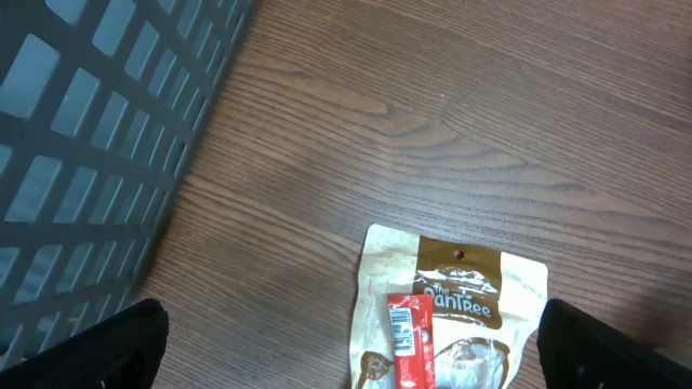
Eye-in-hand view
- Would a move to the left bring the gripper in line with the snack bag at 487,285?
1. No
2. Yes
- 1
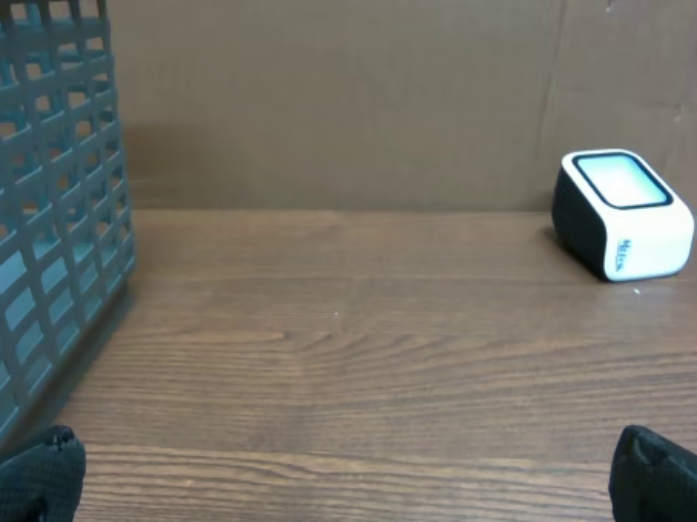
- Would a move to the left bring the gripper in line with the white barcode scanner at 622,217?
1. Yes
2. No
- 2
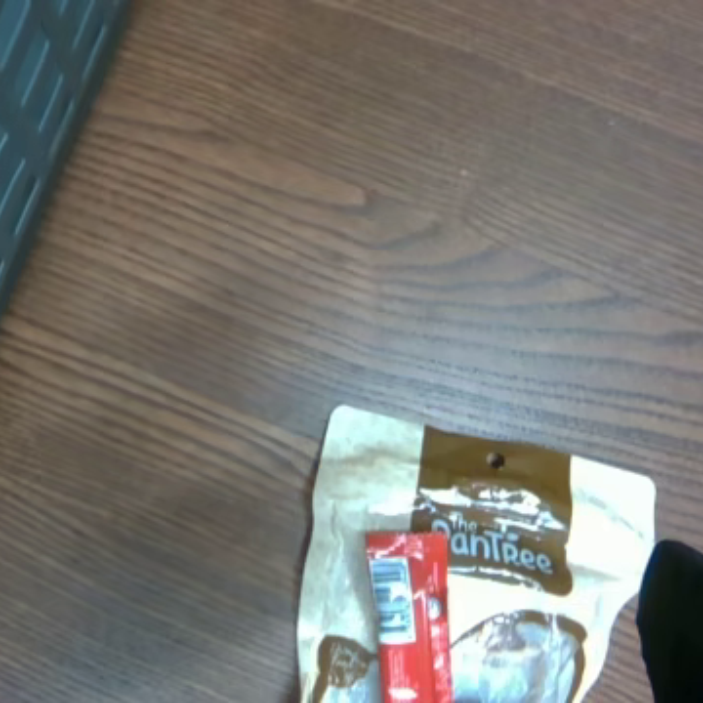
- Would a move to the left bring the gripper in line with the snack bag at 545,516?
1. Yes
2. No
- 2
